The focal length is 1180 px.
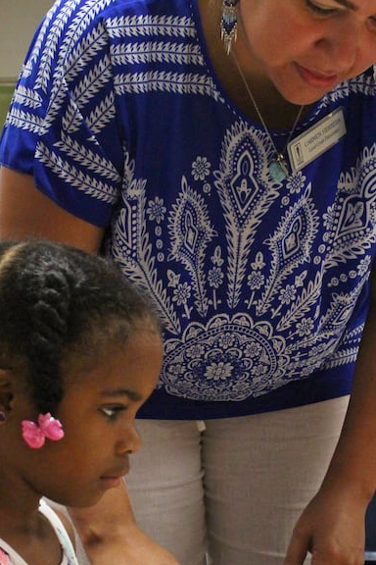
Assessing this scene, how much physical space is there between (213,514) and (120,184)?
1.44ft

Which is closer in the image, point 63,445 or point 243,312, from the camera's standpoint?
point 63,445

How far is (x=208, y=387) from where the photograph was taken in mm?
1323

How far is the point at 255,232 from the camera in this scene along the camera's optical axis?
1244mm

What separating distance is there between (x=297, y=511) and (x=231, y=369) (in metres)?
0.22

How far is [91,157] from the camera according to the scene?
1.19 meters

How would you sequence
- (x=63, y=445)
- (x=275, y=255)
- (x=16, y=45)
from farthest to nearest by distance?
(x=16, y=45), (x=275, y=255), (x=63, y=445)

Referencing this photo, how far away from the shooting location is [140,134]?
1.20m

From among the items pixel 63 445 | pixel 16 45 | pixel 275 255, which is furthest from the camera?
pixel 16 45

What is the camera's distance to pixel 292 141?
3.99ft

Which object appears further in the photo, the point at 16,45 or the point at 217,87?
the point at 16,45

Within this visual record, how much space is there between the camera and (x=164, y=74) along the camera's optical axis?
120cm

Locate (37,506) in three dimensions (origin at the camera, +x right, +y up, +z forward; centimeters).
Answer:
(-15, -22, 115)

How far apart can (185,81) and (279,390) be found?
0.39 metres

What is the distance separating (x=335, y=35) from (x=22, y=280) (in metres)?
0.36

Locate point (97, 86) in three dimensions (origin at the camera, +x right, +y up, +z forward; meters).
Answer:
(-0.09, 0.20, 1.18)

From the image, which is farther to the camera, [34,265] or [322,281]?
[322,281]

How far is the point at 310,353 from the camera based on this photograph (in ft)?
4.35

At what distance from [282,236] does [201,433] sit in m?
0.29

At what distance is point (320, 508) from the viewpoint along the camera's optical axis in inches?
48.1

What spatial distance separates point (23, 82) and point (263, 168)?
267 mm

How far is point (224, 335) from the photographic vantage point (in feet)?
4.18

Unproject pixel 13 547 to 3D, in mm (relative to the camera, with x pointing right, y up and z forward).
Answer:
(-161, -245, 1091)
